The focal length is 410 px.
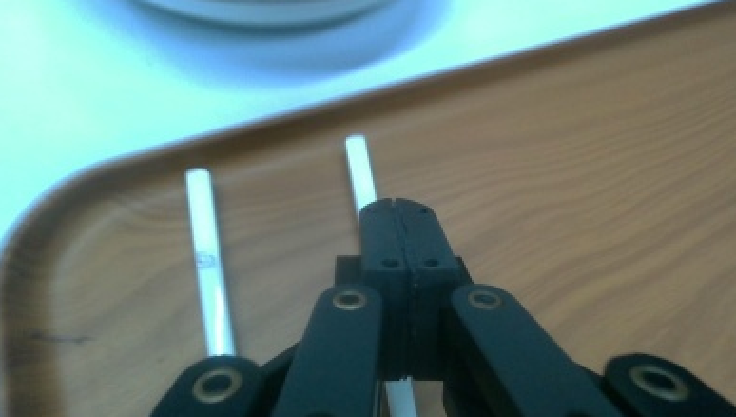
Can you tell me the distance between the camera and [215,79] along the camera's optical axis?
0.510 feet

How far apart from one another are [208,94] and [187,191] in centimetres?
4.6

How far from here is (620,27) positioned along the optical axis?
0.19 m

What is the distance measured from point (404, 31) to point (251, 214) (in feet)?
0.37

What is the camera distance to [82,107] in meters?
0.14

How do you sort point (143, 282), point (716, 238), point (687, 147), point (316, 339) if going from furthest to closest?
1. point (687, 147)
2. point (716, 238)
3. point (143, 282)
4. point (316, 339)

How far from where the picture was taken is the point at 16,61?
0.14 m

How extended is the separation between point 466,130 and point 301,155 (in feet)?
0.21

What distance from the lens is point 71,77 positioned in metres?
0.14

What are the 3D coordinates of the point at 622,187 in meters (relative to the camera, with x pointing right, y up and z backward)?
(0.095, 0.008, -0.157)

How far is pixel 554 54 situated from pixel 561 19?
4.7cm

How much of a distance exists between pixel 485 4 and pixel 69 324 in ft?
0.70

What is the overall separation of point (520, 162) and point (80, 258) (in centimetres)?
14.6

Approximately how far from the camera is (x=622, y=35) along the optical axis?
0.629ft

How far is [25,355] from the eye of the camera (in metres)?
0.10

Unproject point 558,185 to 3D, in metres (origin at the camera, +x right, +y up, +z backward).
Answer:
(0.069, 0.008, -0.152)

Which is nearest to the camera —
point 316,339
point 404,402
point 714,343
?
point 316,339

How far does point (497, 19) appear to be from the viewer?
201 mm

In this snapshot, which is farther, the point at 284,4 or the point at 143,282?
the point at 284,4

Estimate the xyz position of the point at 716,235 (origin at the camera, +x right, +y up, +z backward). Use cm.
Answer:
(12.6, -1.0, -15.3)

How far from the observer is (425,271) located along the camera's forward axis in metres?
0.08

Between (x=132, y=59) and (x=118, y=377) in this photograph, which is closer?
(x=118, y=377)

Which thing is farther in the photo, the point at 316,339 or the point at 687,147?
the point at 687,147
